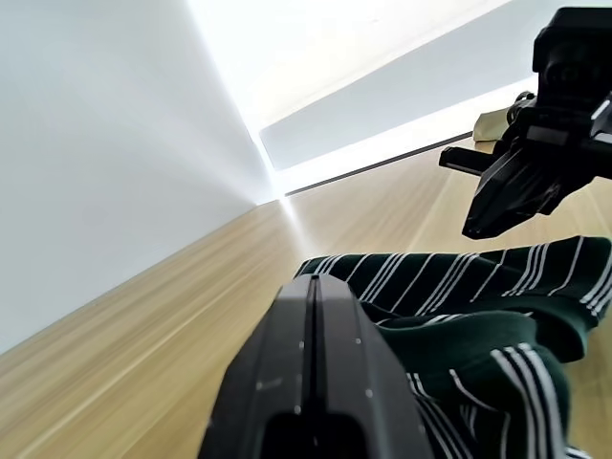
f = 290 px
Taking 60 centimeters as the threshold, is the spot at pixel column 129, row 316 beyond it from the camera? no
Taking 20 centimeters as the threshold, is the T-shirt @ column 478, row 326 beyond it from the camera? no
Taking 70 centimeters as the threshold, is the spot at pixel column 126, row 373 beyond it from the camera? no
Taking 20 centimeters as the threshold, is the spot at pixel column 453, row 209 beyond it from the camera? yes
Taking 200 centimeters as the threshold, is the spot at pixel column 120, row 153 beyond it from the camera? no
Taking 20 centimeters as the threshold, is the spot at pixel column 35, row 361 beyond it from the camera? yes
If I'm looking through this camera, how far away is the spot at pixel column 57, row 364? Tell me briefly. About 40.8 centimeters from the camera.
